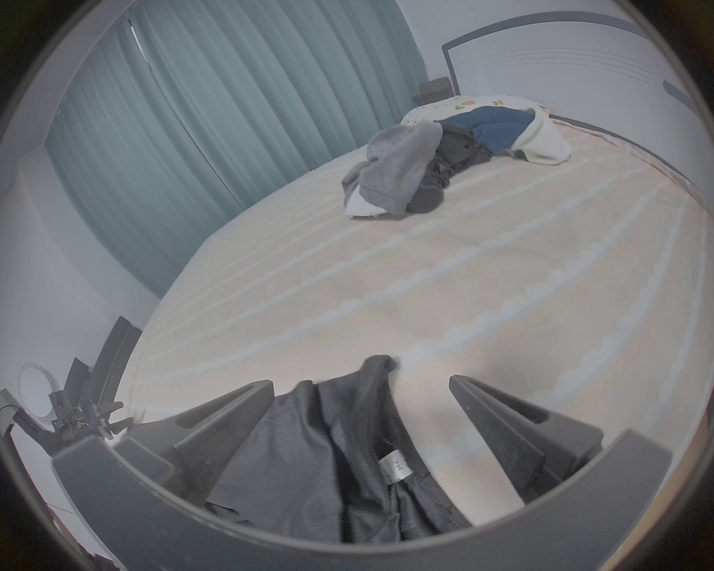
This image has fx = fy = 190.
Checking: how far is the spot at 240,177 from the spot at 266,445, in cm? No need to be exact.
approximately 165 centimeters
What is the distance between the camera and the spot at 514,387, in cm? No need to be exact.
approximately 10 centimeters
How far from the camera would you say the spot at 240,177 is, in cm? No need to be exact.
approximately 121 centimeters
